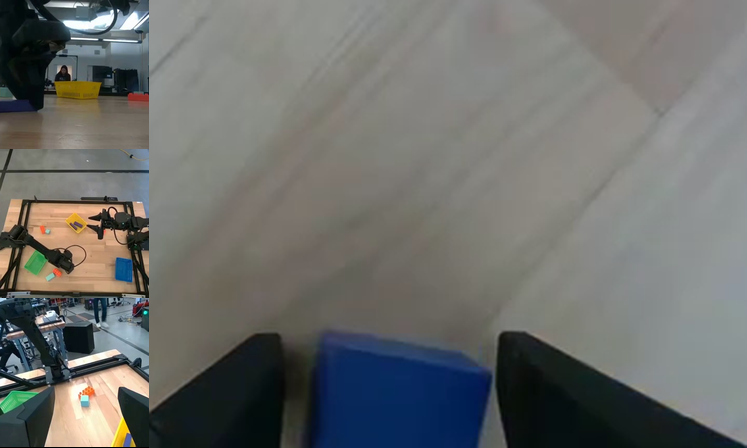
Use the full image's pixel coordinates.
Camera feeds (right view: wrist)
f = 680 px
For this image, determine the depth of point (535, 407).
8.3 centimetres
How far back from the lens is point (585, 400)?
8.3 centimetres
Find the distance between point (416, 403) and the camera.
10.3 centimetres
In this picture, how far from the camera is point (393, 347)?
11.0 centimetres
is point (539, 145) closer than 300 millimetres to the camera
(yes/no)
Yes
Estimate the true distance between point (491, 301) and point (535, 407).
4.0 centimetres
